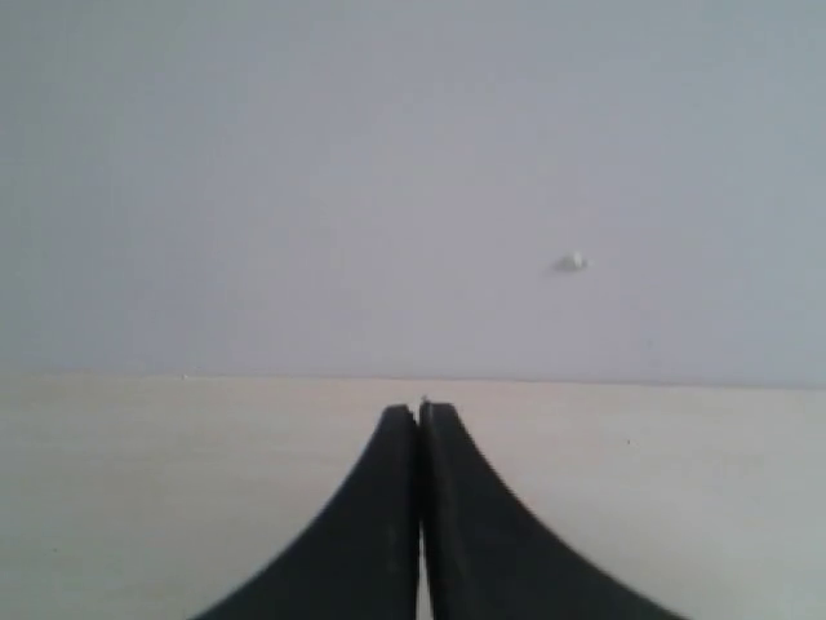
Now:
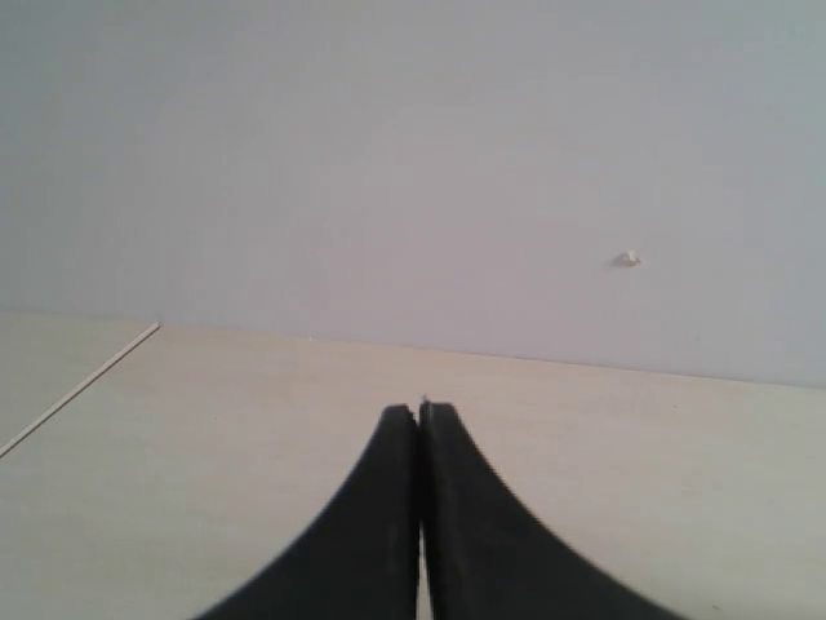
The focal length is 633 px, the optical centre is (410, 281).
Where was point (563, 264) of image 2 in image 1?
[496, 276]
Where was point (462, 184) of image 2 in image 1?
[363, 188]
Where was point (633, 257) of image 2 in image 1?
[578, 261]
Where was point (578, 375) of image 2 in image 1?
[515, 397]
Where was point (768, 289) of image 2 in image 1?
[735, 293]
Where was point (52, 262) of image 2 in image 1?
out of view
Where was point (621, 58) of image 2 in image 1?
[574, 20]
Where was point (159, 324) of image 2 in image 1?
out of view
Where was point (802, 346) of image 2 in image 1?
[764, 348]
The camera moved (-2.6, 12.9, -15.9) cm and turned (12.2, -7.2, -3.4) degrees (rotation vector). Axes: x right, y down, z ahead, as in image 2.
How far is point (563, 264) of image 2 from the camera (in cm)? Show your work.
Same point in image 1: (496, 276)
Lens distortion: small
With the camera's turn undone = (496, 276) rotated by (-12.2, 7.2, 3.4) degrees = (578, 422)
Parallax in y = 422 - 264 = 158 px
Pixels from centre = 422 - 281 = 141 px
Depth = (focal length * move down - pixels from centre * move ahead) / parallax = (633 * 12.9 - 141 * (-15.9)) / 158 = (8165.7 - (-2241.9)) / 158 = 10407.6 / 158 = 65.9 cm
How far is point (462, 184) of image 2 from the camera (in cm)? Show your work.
Same point in image 1: (363, 188)
Lens distortion: small
With the camera's turn undone = (363, 188) rotated by (-12.2, 7.2, 3.4) degrees = (445, 323)
Parallax in y = 323 - 184 = 139 px
Pixels from centre = 323 - 281 = 42 px
Depth = (focal length * move down - pixels from centre * move ahead) / parallax = (633 * 12.9 - 42 * (-15.9)) / 139 = (8165.7 - (-667.8)) / 139 = 8833.5 / 139 = 63.6 cm
